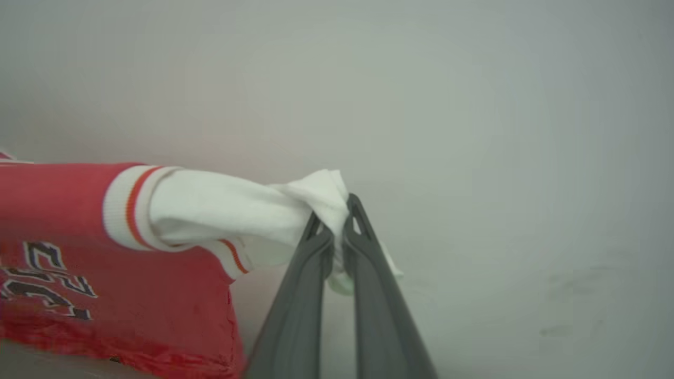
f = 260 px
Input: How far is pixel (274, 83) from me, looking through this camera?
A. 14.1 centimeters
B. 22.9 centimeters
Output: B
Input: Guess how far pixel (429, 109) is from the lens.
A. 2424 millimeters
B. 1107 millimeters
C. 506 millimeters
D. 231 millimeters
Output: D
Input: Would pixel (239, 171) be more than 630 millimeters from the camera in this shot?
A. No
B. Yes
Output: A
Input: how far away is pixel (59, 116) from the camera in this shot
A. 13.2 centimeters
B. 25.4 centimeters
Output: B
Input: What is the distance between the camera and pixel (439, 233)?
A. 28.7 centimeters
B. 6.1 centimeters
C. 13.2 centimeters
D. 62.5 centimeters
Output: A
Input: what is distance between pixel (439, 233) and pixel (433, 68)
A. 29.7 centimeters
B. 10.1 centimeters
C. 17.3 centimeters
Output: C
